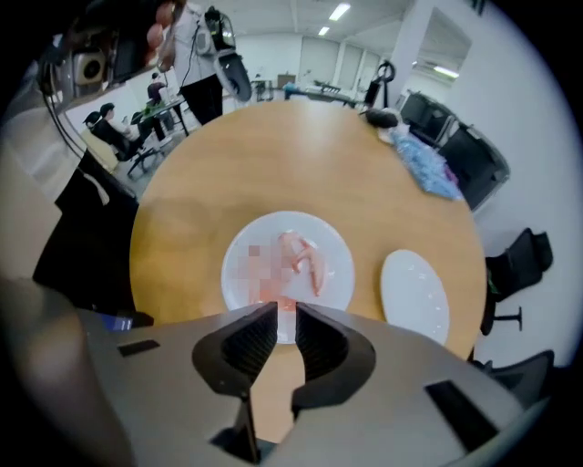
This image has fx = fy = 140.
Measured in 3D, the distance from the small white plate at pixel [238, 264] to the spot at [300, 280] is 2.8 in.
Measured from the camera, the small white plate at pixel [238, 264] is 5.9 in away.
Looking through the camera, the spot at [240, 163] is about 9.2 in away.
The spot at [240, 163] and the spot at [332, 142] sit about 8.9 in from each other.
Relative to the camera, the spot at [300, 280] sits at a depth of 5.9 in.
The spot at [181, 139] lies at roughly 62.2 in from the camera.
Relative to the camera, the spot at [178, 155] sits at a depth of 9.9 in.
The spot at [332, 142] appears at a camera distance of 11.4 in.
